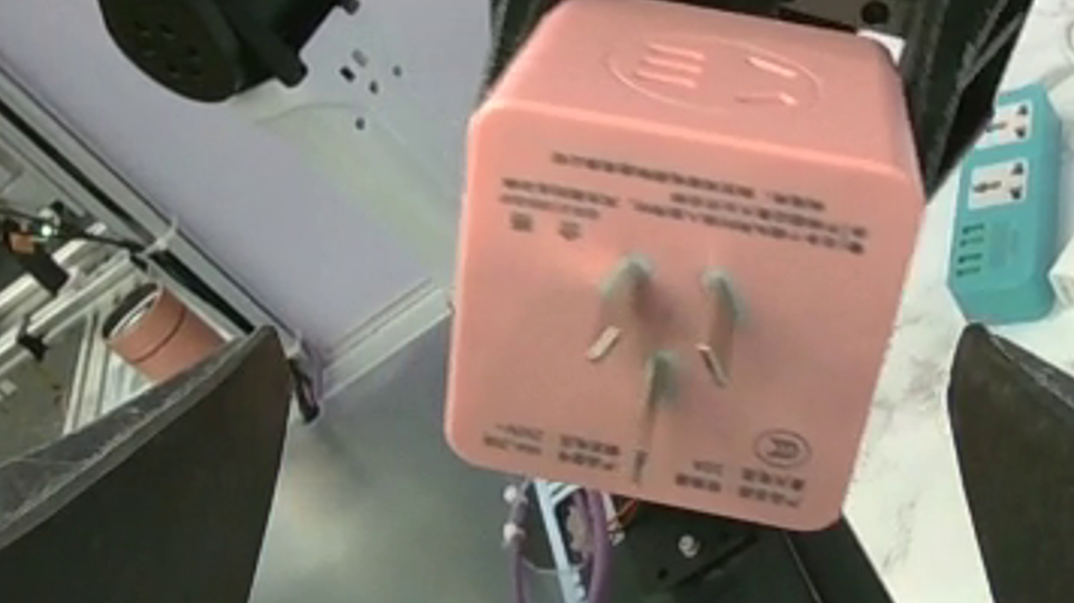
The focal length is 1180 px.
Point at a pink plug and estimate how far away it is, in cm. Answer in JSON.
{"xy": [692, 194], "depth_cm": 15.2}
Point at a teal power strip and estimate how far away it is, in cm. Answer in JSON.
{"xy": [994, 275], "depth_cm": 63.4}
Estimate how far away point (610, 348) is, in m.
0.163
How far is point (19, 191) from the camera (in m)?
0.834
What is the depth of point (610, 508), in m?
0.695
